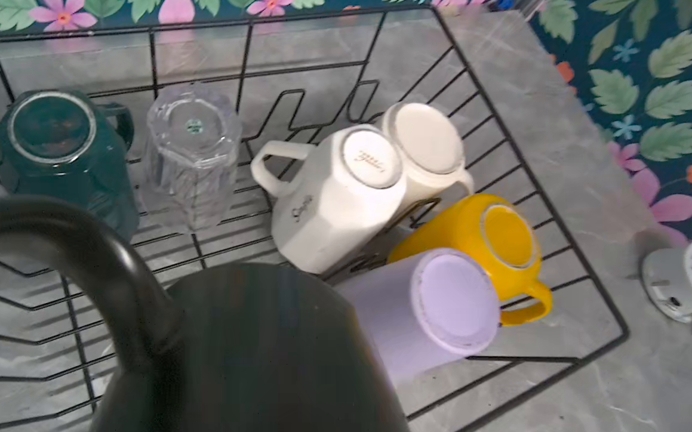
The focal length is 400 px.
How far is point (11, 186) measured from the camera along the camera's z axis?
19.9 centimetres

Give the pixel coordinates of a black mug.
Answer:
[250,414]

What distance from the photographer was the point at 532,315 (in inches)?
14.77

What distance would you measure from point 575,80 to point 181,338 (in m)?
0.828

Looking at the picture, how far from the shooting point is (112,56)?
39.5cm

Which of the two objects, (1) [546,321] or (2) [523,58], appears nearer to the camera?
(1) [546,321]

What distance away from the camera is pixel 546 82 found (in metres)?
0.695

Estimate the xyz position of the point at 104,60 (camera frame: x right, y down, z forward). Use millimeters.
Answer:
(-255, -155, 389)

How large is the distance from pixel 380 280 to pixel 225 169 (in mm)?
131

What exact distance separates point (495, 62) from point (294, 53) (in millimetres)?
317

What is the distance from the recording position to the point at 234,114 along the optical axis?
29.2 cm

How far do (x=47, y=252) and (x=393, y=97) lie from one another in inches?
20.45

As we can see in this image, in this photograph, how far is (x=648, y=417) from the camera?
19.68 inches

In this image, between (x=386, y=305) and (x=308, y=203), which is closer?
(x=386, y=305)

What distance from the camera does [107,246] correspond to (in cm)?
6.7

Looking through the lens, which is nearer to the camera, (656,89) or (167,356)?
(167,356)

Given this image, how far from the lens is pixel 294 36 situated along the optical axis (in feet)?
1.701

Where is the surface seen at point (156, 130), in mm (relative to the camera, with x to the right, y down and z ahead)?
(-132, -55, 259)
